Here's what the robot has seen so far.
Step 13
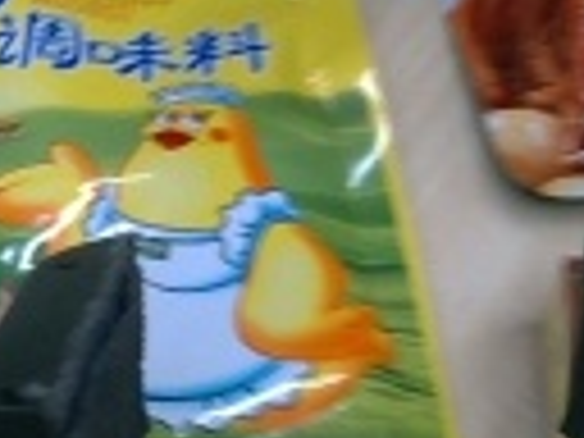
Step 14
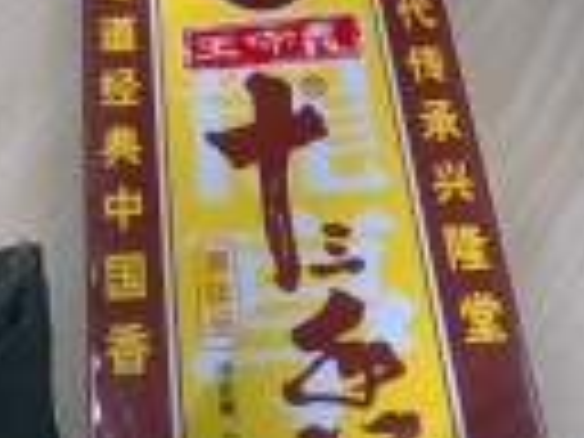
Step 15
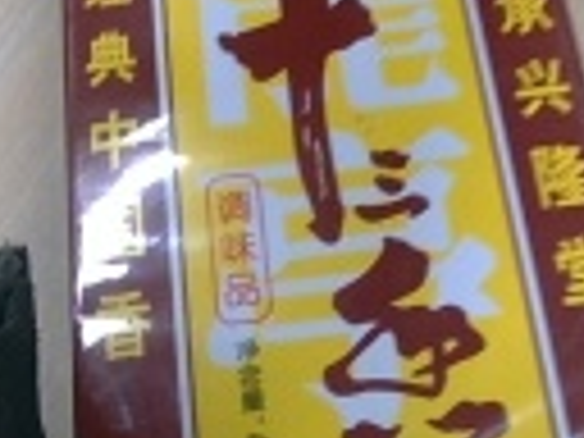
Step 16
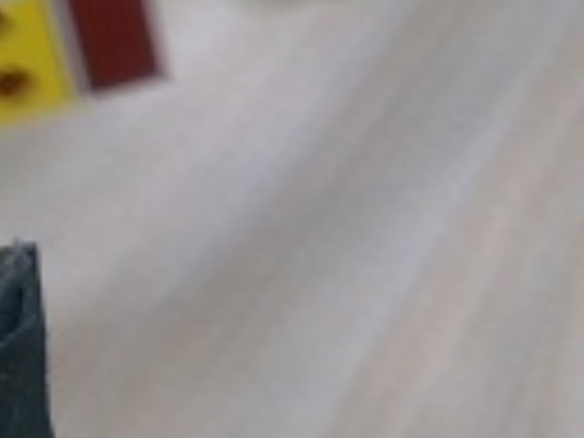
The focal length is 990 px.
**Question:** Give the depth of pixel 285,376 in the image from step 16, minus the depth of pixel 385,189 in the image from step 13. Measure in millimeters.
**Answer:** -51 mm

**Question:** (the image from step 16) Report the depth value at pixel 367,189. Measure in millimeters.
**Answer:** 174 mm

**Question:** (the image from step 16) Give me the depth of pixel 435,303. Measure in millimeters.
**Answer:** 162 mm

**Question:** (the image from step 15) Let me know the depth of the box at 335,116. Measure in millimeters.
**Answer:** 109 mm

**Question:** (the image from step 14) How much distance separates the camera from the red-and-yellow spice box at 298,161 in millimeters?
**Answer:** 144 mm

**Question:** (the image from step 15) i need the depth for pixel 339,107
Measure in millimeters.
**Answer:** 109 mm

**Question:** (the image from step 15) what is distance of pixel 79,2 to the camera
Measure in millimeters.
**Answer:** 117 mm

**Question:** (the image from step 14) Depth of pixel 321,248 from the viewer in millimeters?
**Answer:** 137 mm

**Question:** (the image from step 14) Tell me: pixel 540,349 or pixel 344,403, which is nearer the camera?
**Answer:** pixel 344,403

